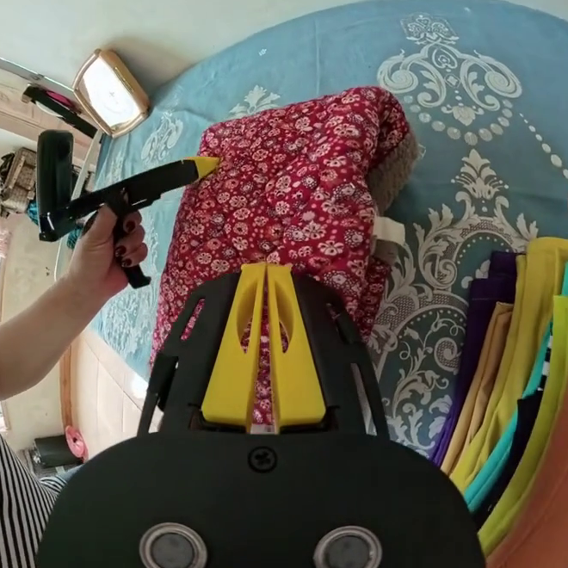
more remote of pixel 431,110 and pixel 201,120:
pixel 201,120
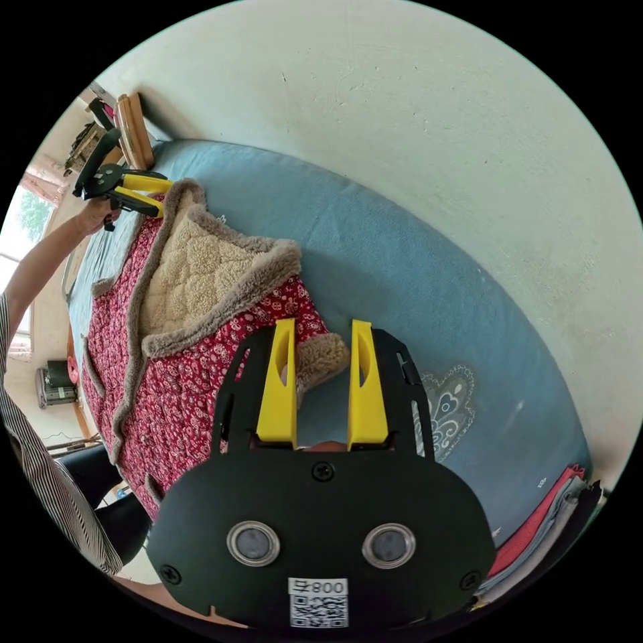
more remote of pixel 360,182 and pixel 209,200:
pixel 209,200
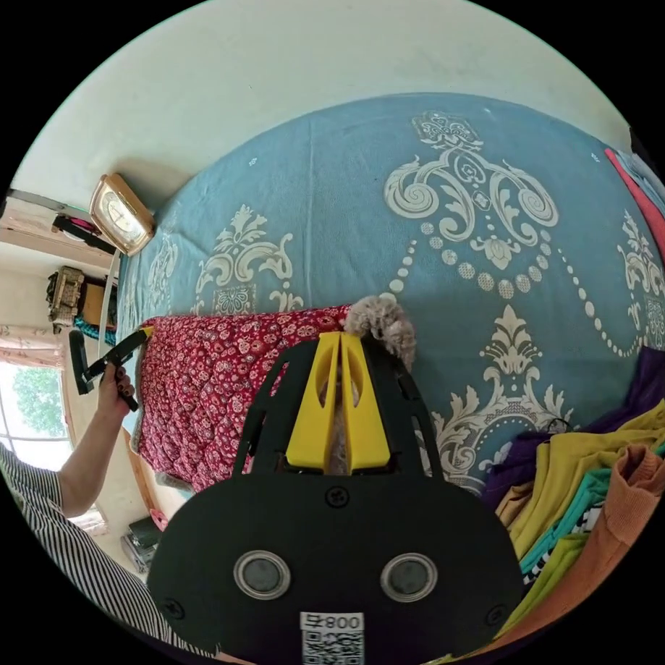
more remote of pixel 312,454 and pixel 380,244:
pixel 380,244
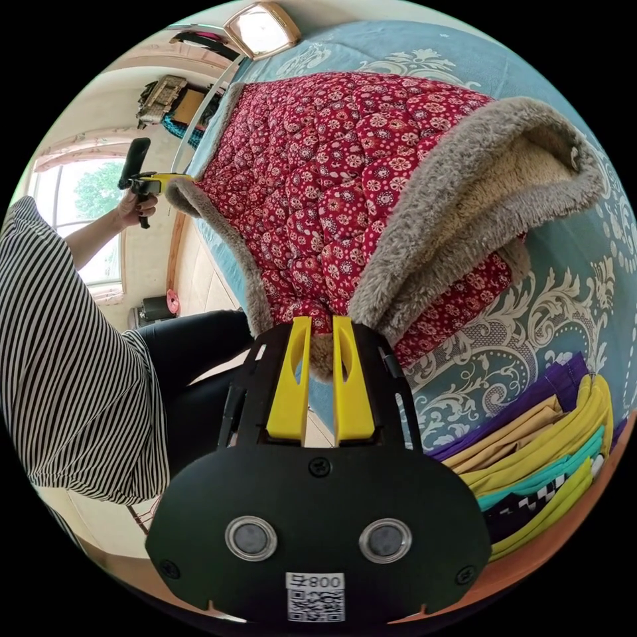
more remote of pixel 152,314 and pixel 434,244:
pixel 152,314
